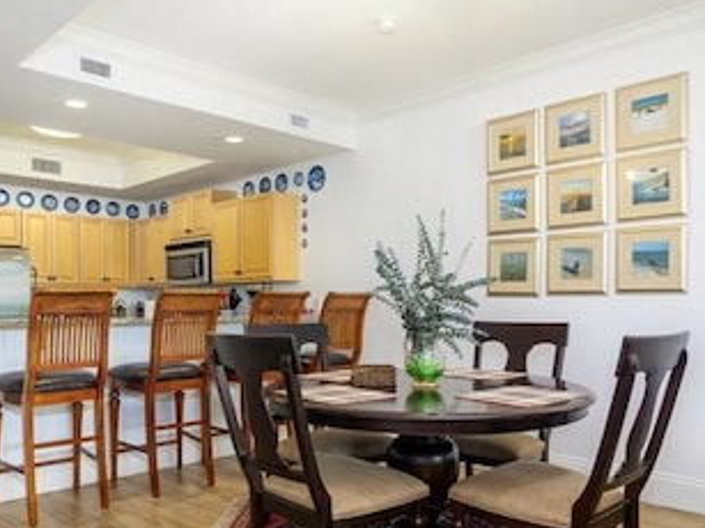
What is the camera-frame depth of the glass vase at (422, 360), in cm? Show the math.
Edges: (424, 330), (424, 390)
True span across the line of sight ≈ 22.5 cm
Span in the image = 390 - 330 = 60 px
Focal length ≈ 650 px
Depth = focal length × true span / span in the image = 650 × 22.5 / 60 = 243.8 cm
